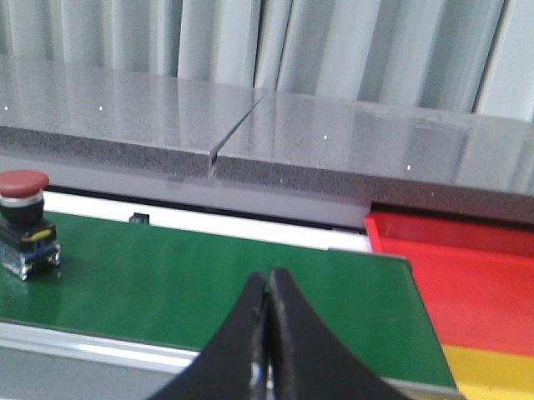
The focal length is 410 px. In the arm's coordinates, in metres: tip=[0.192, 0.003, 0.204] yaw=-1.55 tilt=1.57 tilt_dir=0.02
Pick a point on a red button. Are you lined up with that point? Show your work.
Red button: pixel (19, 183)
Where the gripper would land, going straight down: below the picture
Error right in the picture ≈ -0.169 m
Error up in the picture ≈ 0.167 m
Picture right, in the arm's axes = (cos(yaw), sin(yaw)) = (cos(-1.55), sin(-1.55)) = (0.021, -1.000)
Picture up, in the arm's axes = (-sin(yaw), cos(yaw)) = (1.000, 0.021)
Move = error right × picture right + error up × picture up = -0.169 × (0.021, -1.000) + 0.167 × (1.000, 0.021) = (0.163, 0.173) m
Goal = tip + move = (0.192, 0.003) + (0.163, 0.173) = (0.355, 0.176) m
Distance to move = √(0.163² + 0.173²) = 0.238 m
Lined up (within 0.02 m)? 0.238 ≥ 0.02, so no
